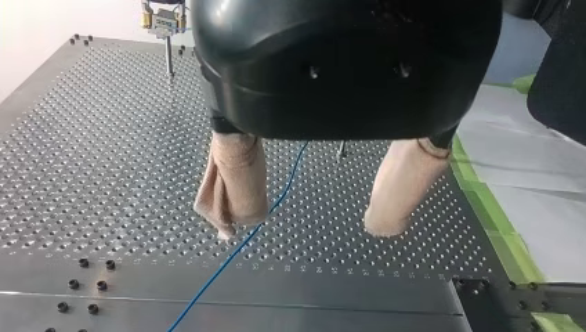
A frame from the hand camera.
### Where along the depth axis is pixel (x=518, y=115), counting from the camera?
About 37.8 inches.

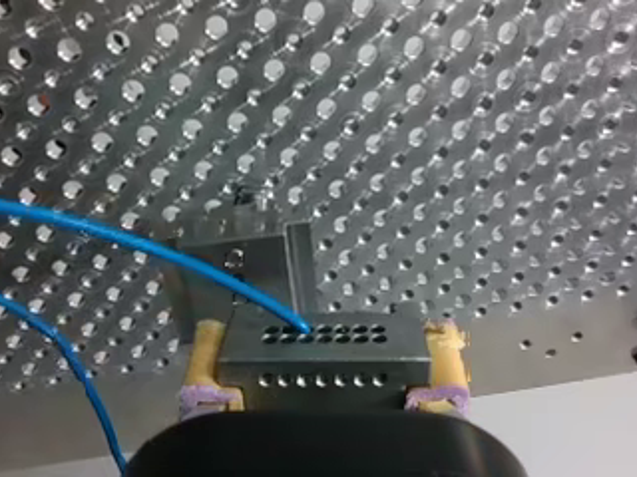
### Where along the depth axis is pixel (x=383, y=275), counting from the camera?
About 12.3 inches.

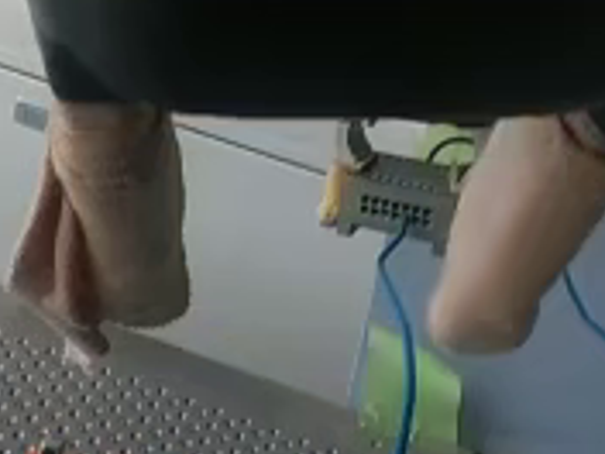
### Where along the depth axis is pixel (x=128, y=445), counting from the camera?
About 25.0 inches.

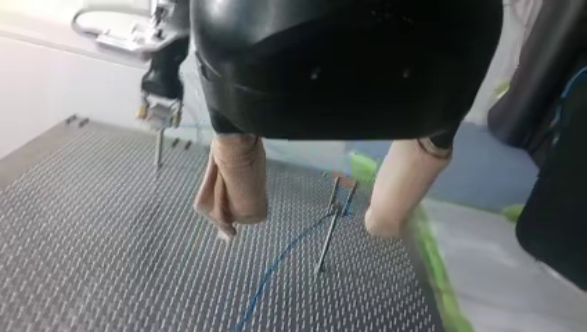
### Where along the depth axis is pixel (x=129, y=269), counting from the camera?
About 23.5 inches.

